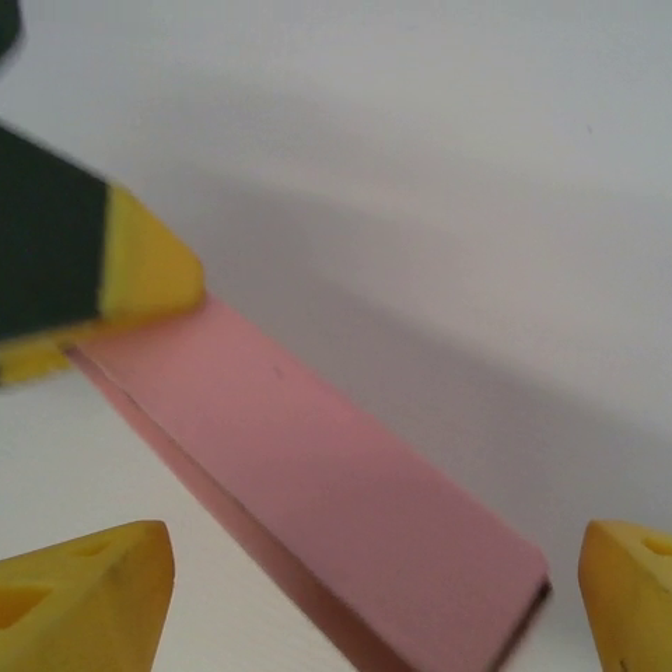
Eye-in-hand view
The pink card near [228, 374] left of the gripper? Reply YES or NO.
YES
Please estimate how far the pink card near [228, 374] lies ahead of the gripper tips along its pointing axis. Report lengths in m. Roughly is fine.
0.06m
